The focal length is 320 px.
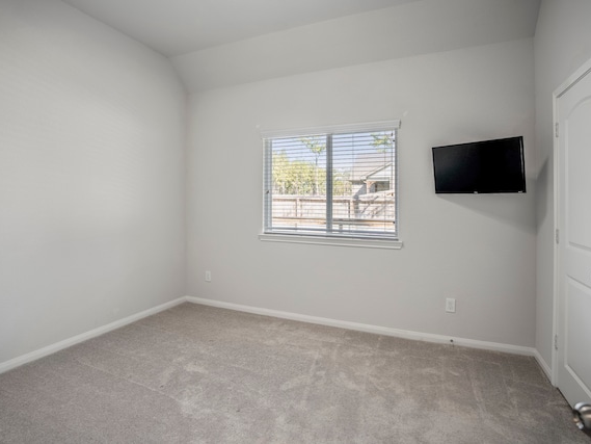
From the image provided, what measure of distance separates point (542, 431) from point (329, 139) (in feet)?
9.18

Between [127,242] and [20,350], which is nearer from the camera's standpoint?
[20,350]

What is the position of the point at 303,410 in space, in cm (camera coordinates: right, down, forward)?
(5, 117, 198)

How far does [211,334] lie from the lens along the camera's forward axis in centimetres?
311

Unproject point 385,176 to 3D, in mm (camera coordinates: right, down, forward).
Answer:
(900, -456, 3172)

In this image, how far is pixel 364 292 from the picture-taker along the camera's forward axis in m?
3.22

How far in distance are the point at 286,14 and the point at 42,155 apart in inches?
94.5

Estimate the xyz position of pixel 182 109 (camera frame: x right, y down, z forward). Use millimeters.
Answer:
(-1424, -1411, 3989)

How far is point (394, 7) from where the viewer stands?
8.82 feet

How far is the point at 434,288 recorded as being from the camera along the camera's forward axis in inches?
117

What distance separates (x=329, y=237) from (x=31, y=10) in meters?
3.17

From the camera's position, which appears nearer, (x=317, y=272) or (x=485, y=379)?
(x=485, y=379)

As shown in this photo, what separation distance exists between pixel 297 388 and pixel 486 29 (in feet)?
10.5

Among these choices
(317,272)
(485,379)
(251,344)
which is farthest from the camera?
(317,272)

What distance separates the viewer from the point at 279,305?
11.8 ft

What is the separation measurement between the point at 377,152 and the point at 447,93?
2.56ft

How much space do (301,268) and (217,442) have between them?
1965 mm

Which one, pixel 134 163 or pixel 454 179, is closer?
pixel 454 179

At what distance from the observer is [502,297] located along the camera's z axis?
2.76 metres

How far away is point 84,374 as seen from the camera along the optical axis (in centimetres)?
235

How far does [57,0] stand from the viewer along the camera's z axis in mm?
2658

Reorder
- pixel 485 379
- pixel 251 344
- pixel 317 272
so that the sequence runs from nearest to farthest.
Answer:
pixel 485 379
pixel 251 344
pixel 317 272

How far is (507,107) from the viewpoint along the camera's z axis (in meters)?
2.68
